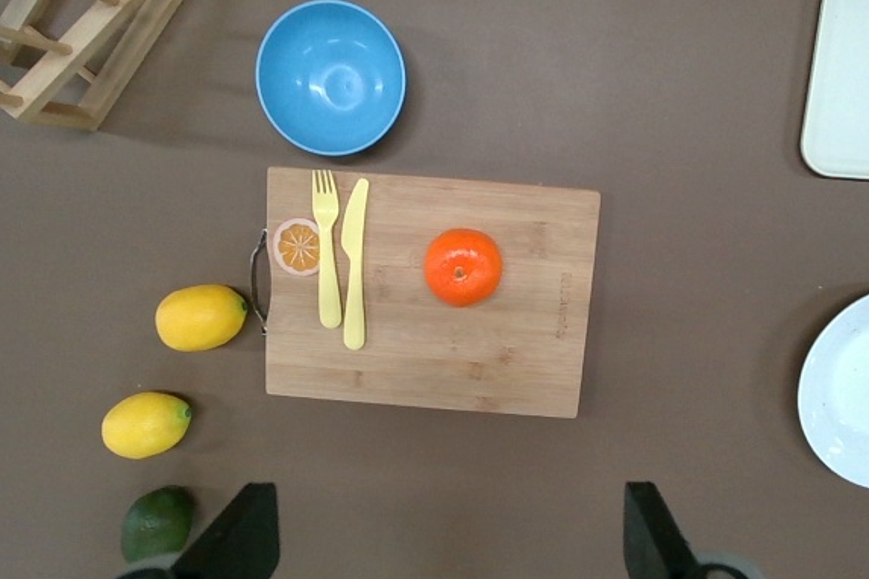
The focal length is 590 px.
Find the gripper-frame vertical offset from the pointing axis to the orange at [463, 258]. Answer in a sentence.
It's 43 mm up.
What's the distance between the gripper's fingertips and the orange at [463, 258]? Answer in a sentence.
It measures 379 mm.
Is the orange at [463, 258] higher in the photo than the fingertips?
Yes.
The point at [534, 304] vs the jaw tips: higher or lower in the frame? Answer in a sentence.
In the frame, the point at [534, 304] appears higher than the jaw tips.
